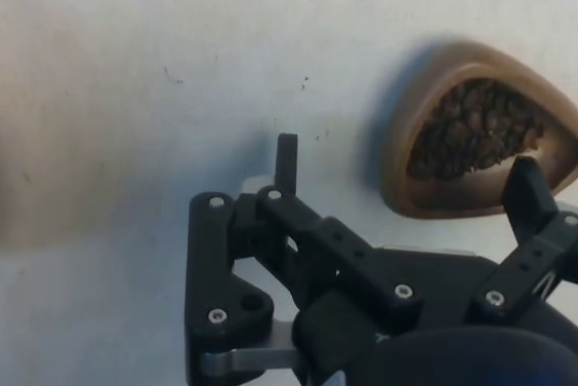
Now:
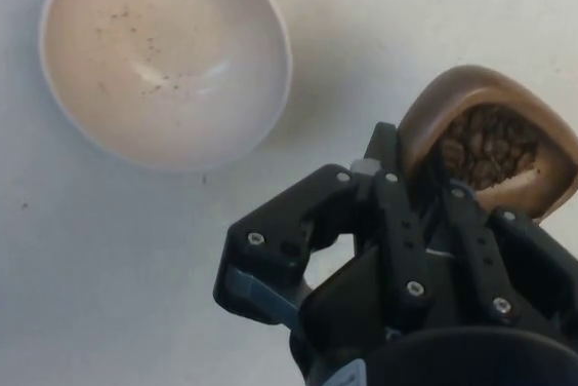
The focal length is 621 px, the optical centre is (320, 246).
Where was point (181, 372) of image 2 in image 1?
out of view
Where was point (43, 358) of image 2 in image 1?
out of view
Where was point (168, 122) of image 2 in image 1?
out of view
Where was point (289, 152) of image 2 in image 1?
[93, 245]
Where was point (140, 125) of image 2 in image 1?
out of view
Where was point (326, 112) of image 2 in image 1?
[126, 185]
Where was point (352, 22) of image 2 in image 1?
[113, 54]
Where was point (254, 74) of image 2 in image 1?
out of view
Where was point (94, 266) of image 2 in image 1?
out of view
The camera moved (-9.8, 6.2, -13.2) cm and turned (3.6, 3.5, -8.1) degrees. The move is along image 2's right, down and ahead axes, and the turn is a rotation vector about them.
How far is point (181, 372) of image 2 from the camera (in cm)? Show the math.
Match in image 1: out of view, so can't triangulate
Depth by eye ~ 51.1 cm
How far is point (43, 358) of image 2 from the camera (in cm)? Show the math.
Match in image 1: out of view, so can't triangulate
Depth by eye ~ 48.3 cm
